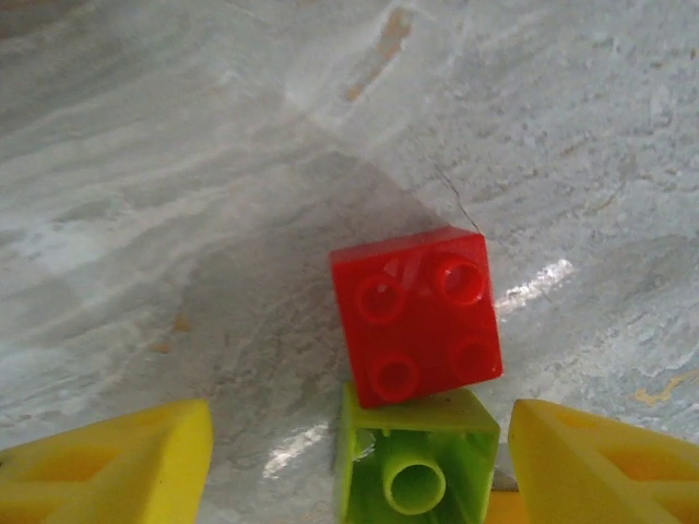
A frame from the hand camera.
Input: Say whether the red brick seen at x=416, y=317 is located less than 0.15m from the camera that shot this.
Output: yes
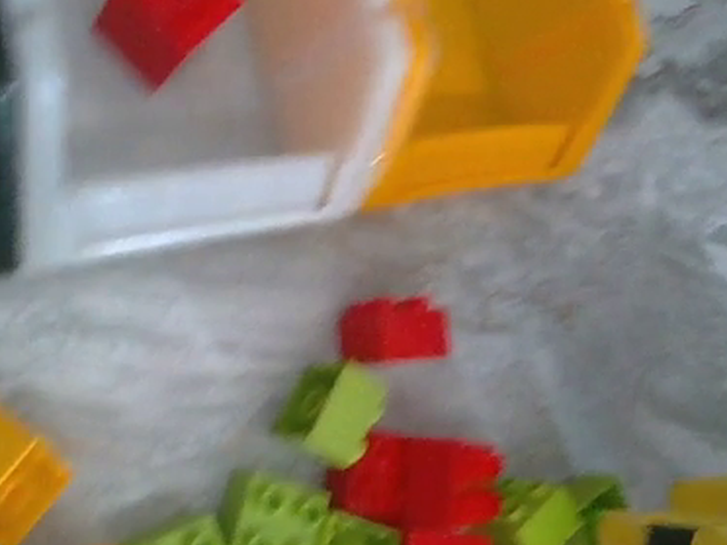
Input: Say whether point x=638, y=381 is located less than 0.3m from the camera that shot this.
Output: no
